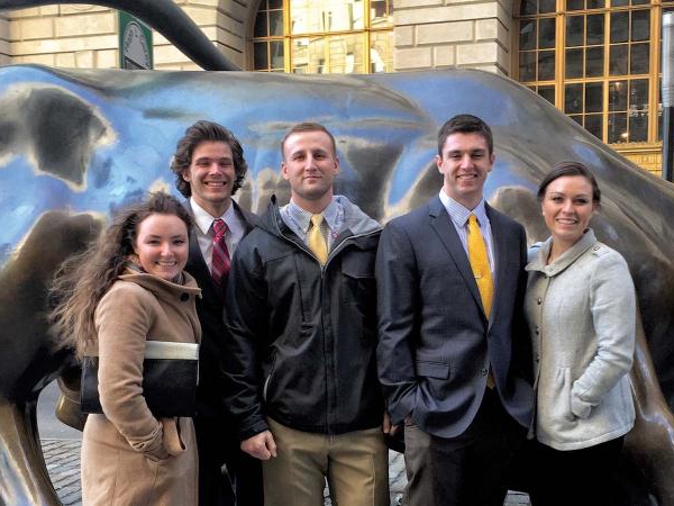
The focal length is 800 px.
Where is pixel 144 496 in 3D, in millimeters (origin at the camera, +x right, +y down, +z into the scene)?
(-574, 727, 2431)

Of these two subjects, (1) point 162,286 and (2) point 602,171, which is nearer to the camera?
(1) point 162,286

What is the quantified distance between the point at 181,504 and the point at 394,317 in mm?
875

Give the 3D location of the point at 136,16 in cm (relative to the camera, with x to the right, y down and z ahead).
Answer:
(-93, -109, 377)

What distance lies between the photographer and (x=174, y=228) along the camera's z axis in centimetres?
250

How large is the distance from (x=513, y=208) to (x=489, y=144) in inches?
20.0

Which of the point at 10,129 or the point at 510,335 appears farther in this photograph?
the point at 10,129

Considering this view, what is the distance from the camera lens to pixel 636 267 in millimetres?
2960

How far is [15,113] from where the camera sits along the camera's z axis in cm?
334

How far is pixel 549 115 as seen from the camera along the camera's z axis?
10.9ft

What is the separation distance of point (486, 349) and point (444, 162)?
609mm

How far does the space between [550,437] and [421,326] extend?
0.52 m

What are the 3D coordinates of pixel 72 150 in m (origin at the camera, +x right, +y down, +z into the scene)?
(-1.08, -0.42, 3.33)

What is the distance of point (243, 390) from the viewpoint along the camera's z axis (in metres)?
2.63

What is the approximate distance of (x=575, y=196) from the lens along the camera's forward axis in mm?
2444

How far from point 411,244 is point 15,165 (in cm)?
171

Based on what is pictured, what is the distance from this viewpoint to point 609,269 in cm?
239

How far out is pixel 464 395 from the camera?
96.8 inches

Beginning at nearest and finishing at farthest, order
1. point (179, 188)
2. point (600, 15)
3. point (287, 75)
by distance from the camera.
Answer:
point (179, 188)
point (287, 75)
point (600, 15)

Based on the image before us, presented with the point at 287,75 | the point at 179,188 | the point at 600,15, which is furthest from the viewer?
the point at 600,15

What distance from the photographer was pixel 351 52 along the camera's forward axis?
14.5 m

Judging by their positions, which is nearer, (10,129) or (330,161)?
(330,161)

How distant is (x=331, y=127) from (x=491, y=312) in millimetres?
1181
